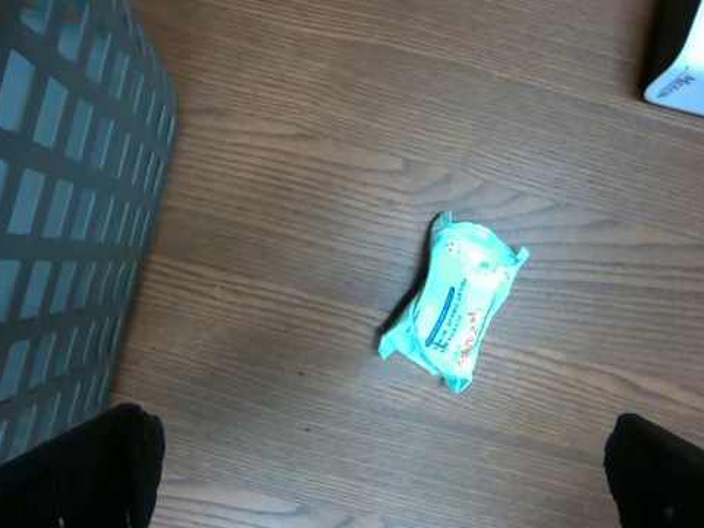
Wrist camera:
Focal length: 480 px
Q: Estimate the distance from the camera to point [339, 192].
A: roughly 384 millimeters
Q: What distance separates point [585, 314] from the camera?
A: roughly 382 millimeters
Q: Depth reading at point [531, 75]?
A: roughly 389 millimeters
Q: Tell me how far it is between point [585, 314] and point [531, 75].
A: roughly 204 millimeters
